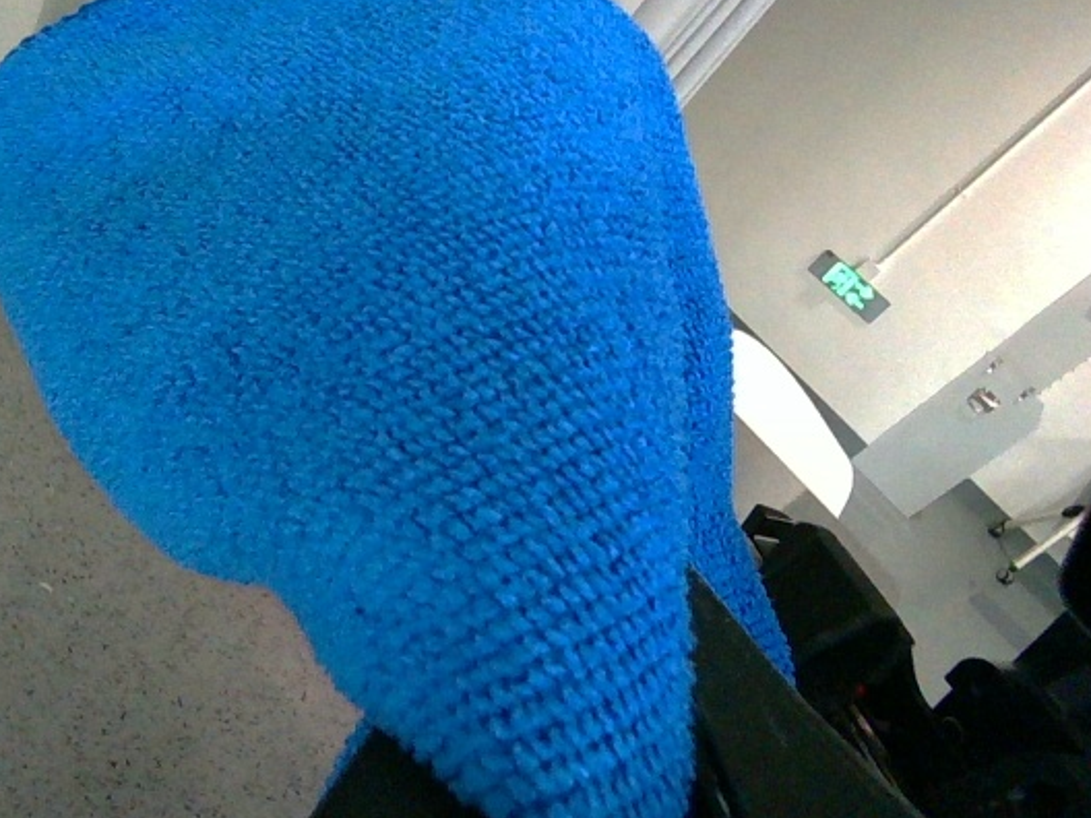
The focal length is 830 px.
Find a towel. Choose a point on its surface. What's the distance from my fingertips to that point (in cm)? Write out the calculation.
Where the fingertips would meet: pixel (553, 524), depth ≈ 10.2 cm
Towel: pixel (399, 362), depth ≈ 7.4 cm
Forward = object depth − fingertip depth = 7.4 − 10.2 = -2.8 cm
Right of the fingertips ≈ -1.6 cm
Down from the fingertips ≈ -2.0 cm
Total distance = √(forward² + right² + down²) = √((-2.8)² + (-1.6)² + (-2.0)²) = 3.8 cm
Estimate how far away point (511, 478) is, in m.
0.066
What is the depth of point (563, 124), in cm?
9.6
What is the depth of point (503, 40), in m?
0.106
